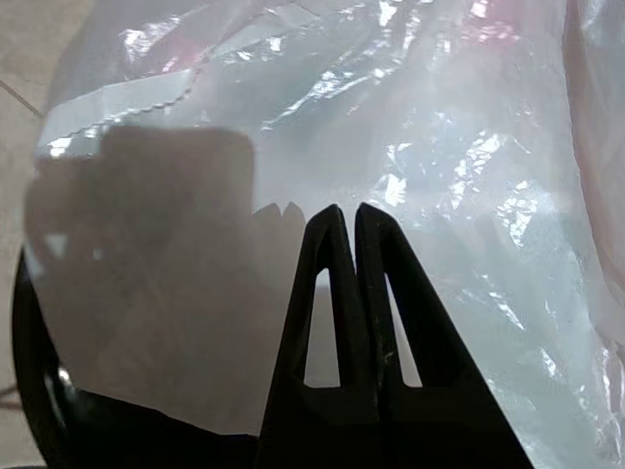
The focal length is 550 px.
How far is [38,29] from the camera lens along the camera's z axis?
1.456 feet

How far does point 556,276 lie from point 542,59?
82 mm

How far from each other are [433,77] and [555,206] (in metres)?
0.067

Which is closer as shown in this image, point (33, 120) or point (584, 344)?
point (584, 344)

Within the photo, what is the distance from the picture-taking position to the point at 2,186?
44.6cm

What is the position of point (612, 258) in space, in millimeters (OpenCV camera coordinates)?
(113, 9, 206)

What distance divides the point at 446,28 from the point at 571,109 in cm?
5.7

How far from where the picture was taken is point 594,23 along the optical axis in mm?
200

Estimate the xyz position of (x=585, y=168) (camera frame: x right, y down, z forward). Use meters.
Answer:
(0.102, -0.025, 0.206)

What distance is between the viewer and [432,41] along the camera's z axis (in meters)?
0.200

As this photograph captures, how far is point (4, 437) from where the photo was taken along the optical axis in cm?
45.4

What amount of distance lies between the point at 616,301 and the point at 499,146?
0.074 m

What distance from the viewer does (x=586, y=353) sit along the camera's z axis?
0.676 ft

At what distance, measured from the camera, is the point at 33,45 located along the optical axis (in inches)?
17.47

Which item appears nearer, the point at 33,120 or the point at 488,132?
the point at 488,132

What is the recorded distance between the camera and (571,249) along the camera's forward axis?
207 millimetres
